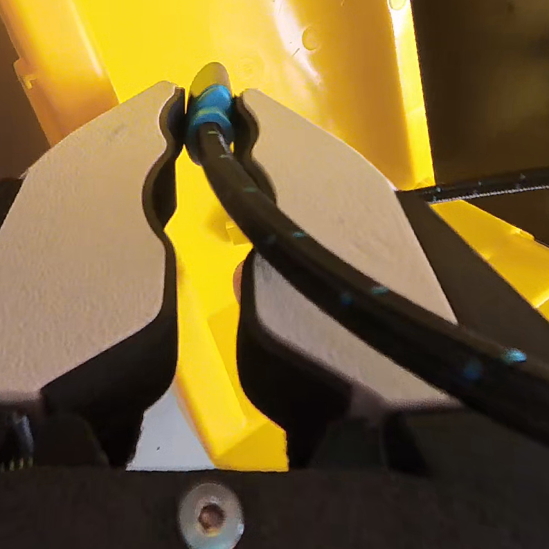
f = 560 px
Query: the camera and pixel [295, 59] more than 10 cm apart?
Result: Yep
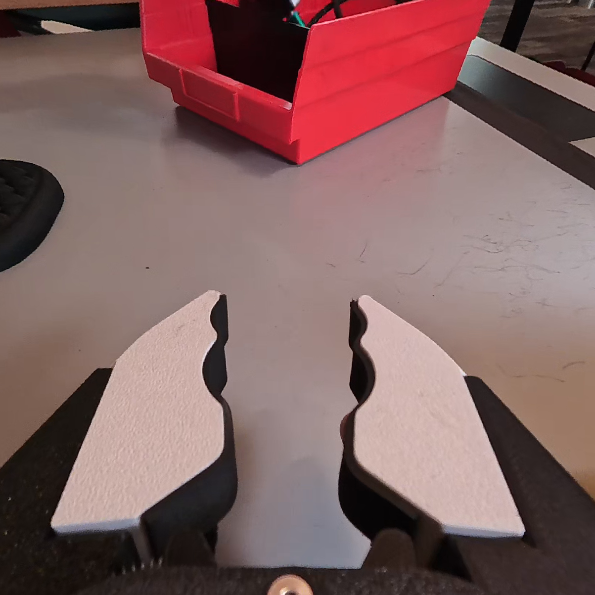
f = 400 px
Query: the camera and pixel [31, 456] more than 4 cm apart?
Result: Yep
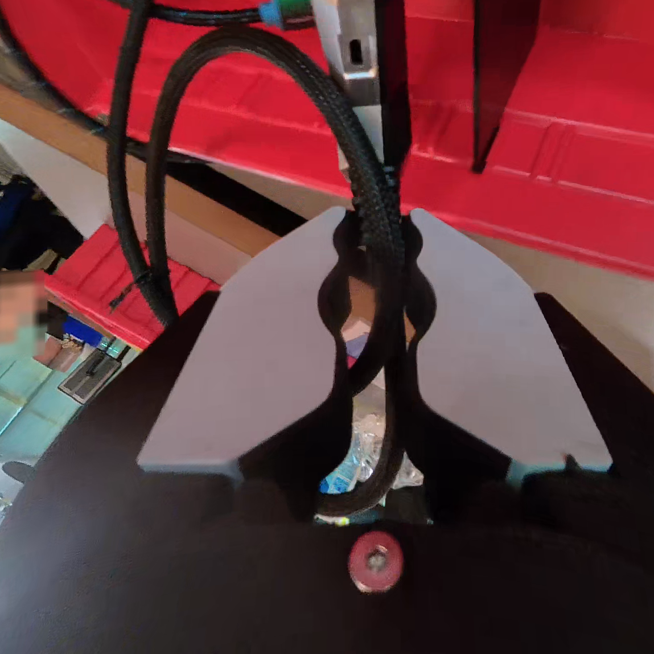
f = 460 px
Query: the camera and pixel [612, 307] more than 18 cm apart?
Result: Yep
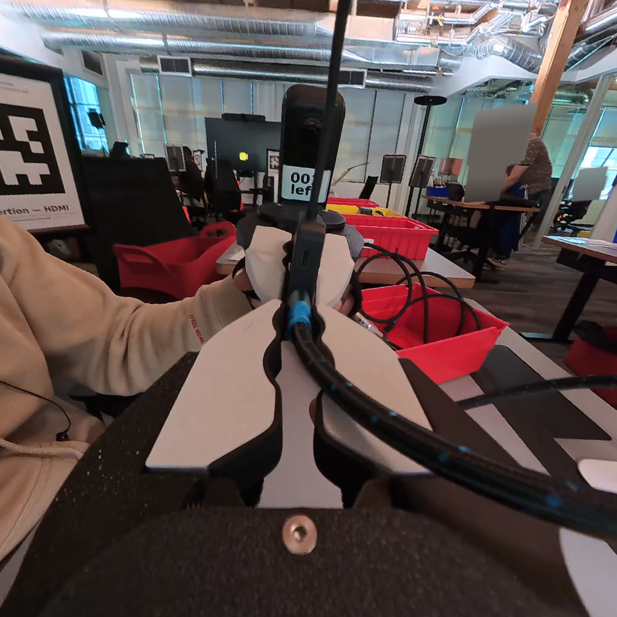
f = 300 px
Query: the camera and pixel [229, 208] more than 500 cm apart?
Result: Nope
